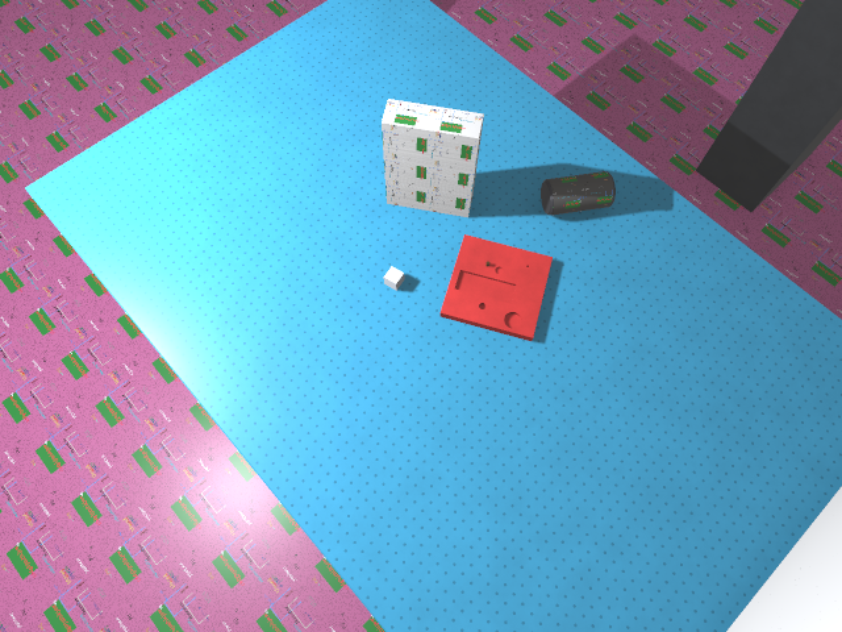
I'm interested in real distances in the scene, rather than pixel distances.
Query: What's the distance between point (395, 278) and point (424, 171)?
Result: approx. 0.189 m
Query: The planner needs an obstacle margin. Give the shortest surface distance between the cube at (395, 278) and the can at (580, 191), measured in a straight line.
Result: approx. 0.291 m
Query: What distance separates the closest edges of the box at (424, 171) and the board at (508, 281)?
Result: approx. 0.046 m
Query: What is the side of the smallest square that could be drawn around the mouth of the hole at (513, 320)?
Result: approx. 0.031 m
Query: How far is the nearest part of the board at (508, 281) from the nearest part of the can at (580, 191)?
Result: approx. 0.081 m
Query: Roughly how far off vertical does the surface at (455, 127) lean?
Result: approx. 89°
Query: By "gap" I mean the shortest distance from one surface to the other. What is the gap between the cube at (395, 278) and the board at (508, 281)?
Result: approx. 0.080 m
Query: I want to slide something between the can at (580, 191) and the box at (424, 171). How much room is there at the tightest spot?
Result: approx. 0.125 m
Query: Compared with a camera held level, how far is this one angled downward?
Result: approx. 66°
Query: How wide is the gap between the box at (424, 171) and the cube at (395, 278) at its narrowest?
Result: approx. 0.142 m
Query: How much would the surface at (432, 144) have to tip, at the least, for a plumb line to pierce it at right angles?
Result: approx. 90°
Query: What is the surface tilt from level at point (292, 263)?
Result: approx. 0°
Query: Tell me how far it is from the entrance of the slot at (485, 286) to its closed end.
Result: approx. 0.006 m
